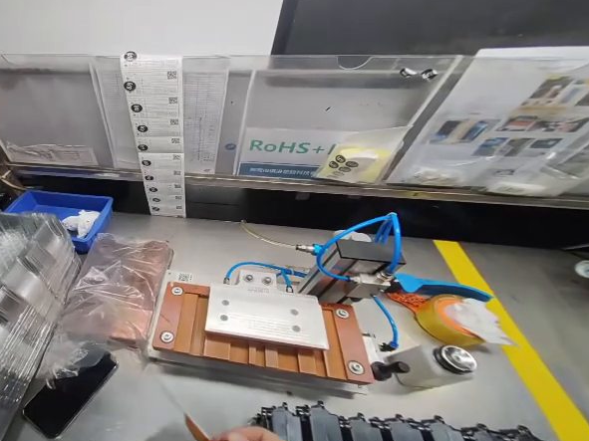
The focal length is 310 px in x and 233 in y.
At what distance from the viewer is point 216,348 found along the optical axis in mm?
485

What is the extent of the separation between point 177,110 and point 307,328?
48.6 centimetres

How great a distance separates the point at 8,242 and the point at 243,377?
19.38 inches

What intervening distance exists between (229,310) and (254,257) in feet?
0.856

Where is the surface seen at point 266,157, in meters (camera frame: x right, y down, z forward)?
(-0.047, -0.158, 0.610)

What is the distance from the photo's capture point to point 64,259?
1.546 ft

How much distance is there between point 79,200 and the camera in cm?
65.8

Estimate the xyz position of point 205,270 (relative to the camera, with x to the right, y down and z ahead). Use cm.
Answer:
(-17.8, 14.3, 66.2)

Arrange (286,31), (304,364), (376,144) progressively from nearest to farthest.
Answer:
(286,31)
(304,364)
(376,144)

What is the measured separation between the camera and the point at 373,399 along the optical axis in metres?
0.611

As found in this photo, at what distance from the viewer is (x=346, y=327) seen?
1.884 ft

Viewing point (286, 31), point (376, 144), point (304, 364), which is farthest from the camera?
point (376, 144)

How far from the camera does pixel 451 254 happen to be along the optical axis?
893mm

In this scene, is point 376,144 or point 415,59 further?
point 376,144

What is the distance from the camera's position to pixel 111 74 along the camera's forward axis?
40.4 cm

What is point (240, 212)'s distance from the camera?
1791mm

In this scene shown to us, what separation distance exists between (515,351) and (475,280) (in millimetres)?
164

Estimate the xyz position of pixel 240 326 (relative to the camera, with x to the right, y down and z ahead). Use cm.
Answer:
(-7.8, 20.7, 49.4)

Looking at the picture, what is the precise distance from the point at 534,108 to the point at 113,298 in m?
0.752

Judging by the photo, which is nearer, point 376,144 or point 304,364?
point 304,364

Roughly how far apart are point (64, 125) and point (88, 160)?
0.111m

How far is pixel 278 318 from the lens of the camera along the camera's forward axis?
0.522m

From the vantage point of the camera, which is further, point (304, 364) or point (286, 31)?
point (304, 364)
